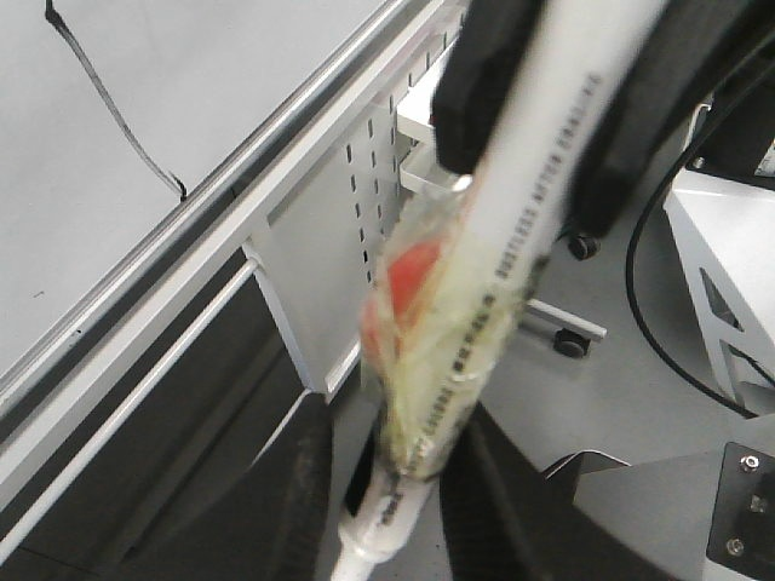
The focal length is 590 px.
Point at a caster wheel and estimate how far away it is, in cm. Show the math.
Position in the image: (572, 345)
Endpoints: (555, 338), (587, 351)
Apparent size = sqrt((587 - 555)**2 + (351 - 338)**2) = 35 px
Actual size ~ 6.8 cm
Depth = focal length * actual size / apparent size = 590 * 6.8 / 35 = 114.6 cm
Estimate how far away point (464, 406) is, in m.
0.088
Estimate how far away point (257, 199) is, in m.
0.461
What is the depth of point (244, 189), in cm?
45.1
